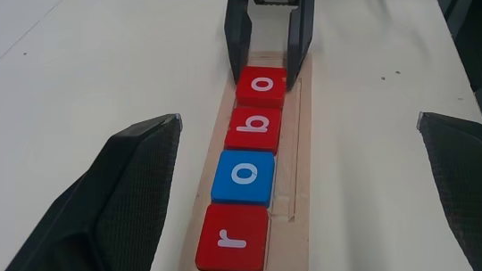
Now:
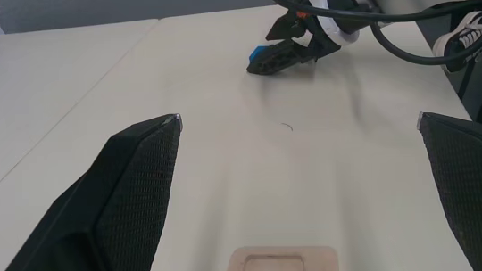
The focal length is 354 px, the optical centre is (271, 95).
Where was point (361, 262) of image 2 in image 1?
[335, 100]
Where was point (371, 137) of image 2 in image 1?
[354, 18]
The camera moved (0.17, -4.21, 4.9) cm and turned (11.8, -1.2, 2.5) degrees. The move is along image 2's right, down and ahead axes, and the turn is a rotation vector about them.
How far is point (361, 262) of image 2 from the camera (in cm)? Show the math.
Same point in image 1: (335, 100)
Lens distortion: small
With the camera's turn undone = (335, 100) rotated by (-11.8, 1.2, -2.5) degrees = (346, 171)
Shift in y = 171 - 262 = -91 px
Pixels from centre = 171 - 95 = 76 px
Depth = (focal length × move down - pixels from centre × move ahead) / shift = (354 × (-4.21) - 76 × 4.9) / (-91) = (-1490.34 - 372.4) / (-91) = -1862.74 / (-91) = 20.5 cm
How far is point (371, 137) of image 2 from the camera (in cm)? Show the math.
Same point in image 1: (354, 18)
Lens distortion: small
With the camera's turn undone = (354, 18) rotated by (-11.8, 1.2, -2.5) degrees = (358, 88)
Shift in y = 88 - 137 = -49 px
Pixels from centre = 88 - 95 = -7 px
Depth = (focal length × move down - pixels from centre × move ahead) / shift = (354 × (-4.21) - (-7) × 4.9) / (-49) = (-1490.34 - (-34.3)) / (-49) = -1456.04 / (-49) = 29.7 cm
